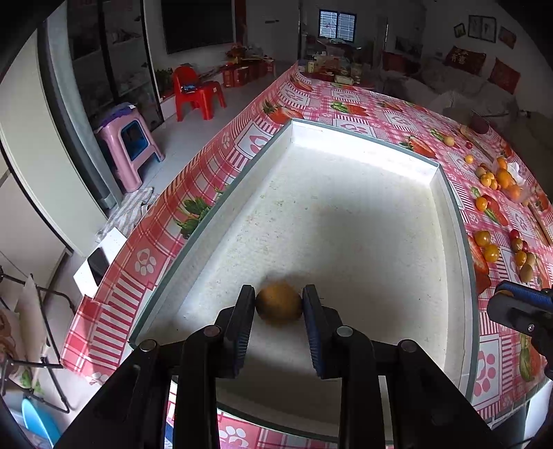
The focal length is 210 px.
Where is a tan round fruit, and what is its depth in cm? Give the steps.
Pixel: (277, 301)
Edges: (270, 284), (287, 323)
Apparent size = √((287 − 270)² + (323 − 284)²) = 43 px
Physical size ≈ 2.4 cm
Depth = focal length × physical size ÷ apparent size = 210 × 2.4 ÷ 43 = 11.7 cm
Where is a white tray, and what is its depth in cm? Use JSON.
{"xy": [344, 212], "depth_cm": 18.9}
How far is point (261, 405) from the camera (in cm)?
9.6
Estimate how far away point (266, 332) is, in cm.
12.5
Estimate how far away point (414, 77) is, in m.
2.077
